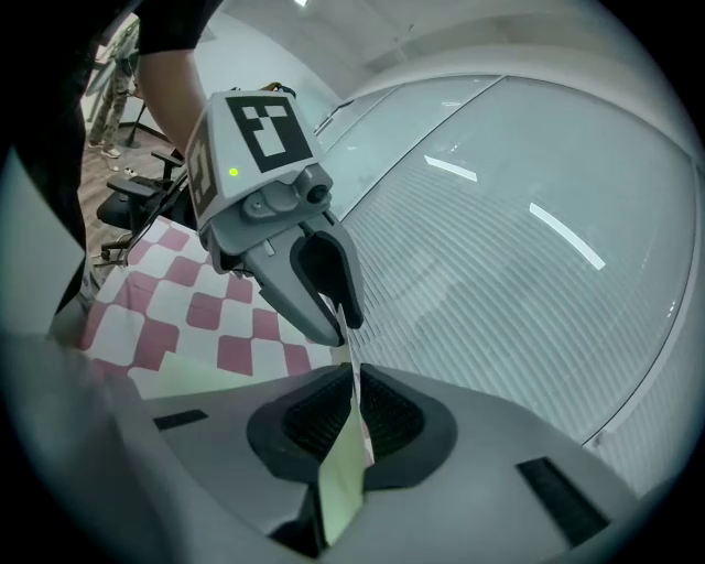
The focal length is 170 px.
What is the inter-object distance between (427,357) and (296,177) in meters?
0.455

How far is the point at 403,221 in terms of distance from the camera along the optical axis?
565 millimetres

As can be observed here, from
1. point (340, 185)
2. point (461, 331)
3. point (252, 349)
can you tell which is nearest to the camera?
point (252, 349)

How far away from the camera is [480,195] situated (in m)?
0.402

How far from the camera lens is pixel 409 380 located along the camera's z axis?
0.215 feet

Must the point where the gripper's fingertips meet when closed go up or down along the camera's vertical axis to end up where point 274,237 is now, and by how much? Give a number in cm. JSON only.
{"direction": "up", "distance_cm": 8.6}

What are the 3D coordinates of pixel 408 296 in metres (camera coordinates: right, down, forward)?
(0.159, 0.048, 0.477)

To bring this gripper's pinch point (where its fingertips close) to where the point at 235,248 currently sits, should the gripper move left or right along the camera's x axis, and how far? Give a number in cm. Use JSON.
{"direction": "left", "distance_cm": 7.6}

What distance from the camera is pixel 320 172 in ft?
0.381

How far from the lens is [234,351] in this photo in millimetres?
257

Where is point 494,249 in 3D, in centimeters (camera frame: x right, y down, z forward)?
(36.1, -8.1, 35.2)

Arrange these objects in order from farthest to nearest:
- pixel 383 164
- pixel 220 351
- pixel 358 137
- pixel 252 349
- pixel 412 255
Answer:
1. pixel 358 137
2. pixel 383 164
3. pixel 412 255
4. pixel 252 349
5. pixel 220 351

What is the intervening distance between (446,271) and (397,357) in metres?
0.277

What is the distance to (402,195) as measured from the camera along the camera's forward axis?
0.604m

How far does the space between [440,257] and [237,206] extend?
47.9cm

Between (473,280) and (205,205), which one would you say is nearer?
(205,205)

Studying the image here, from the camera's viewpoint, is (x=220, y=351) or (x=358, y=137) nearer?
(x=220, y=351)

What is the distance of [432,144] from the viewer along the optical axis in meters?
0.577

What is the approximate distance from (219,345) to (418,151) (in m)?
0.965

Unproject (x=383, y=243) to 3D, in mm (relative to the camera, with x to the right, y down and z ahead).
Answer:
(108, -135, 595)

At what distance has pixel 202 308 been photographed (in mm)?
258

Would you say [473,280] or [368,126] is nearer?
[473,280]

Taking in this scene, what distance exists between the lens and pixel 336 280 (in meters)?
0.156

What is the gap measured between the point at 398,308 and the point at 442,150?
669 mm

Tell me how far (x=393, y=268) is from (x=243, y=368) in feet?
1.585

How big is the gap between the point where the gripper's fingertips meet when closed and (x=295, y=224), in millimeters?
109

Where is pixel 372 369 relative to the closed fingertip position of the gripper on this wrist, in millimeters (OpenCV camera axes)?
(17, -6, -25)
